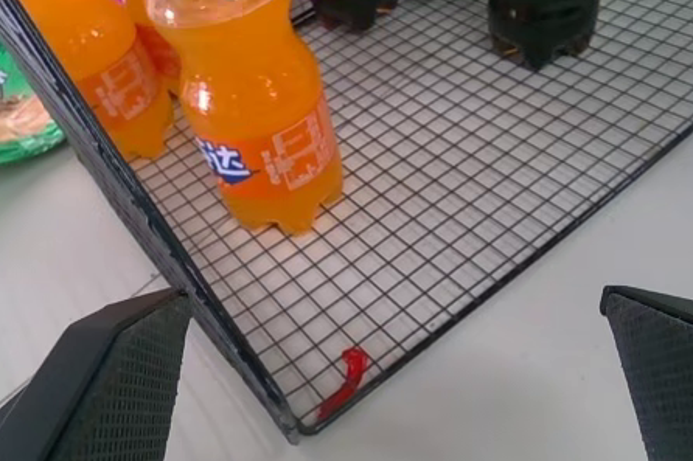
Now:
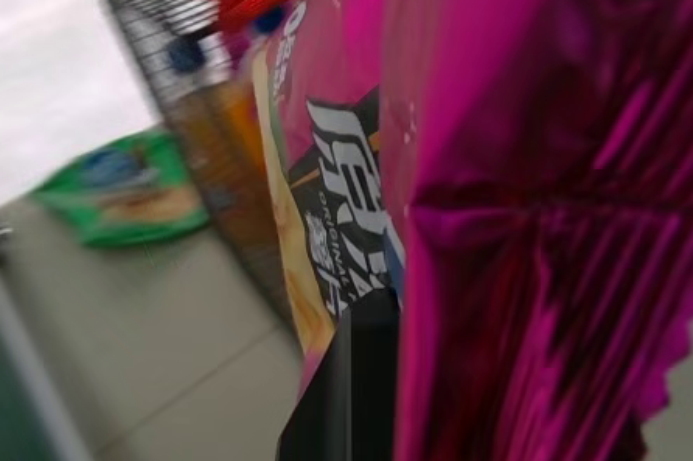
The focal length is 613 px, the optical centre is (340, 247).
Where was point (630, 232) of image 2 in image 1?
moved
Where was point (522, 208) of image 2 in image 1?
moved
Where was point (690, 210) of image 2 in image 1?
moved
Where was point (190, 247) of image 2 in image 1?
[43, 174]
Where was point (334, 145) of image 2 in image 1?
moved
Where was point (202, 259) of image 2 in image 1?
[59, 190]
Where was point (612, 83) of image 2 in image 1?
moved
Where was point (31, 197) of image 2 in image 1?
out of view
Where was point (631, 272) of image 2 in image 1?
moved
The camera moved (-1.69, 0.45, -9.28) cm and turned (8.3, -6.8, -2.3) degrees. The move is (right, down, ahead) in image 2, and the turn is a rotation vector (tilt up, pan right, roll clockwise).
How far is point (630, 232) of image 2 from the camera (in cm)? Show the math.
Same point in image 1: it moved, so can't triangulate
Depth by eye: about 5.3 cm
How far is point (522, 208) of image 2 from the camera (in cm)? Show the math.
Same point in image 1: it moved, so can't triangulate
Depth by eye: about 5.3 cm
